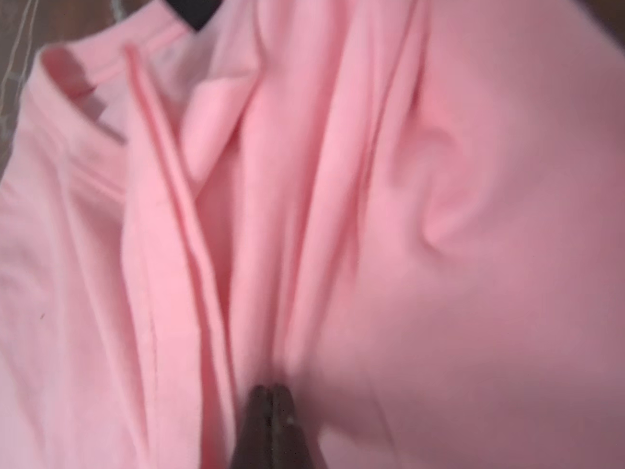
Operator: Depth to the collar at pixel (97, 70), please. Answer in inches. Tell me briefly.
Robot: Looking through the camera, the collar at pixel (97, 70) is about 5.1 in away.
Operator: Depth to point (281, 467), please. Answer in inches. Tell me briefly.
Robot: Looking through the camera, point (281, 467) is about 2.6 in away.
Operator: Depth to point (86, 228), please. Answer in inches. Tell me briefly.
Robot: Looking through the camera, point (86, 228) is about 4.5 in away.
Operator: Depth to point (409, 111), please. Answer in inches. Tell me briefly.
Robot: Looking through the camera, point (409, 111) is about 3.6 in away.
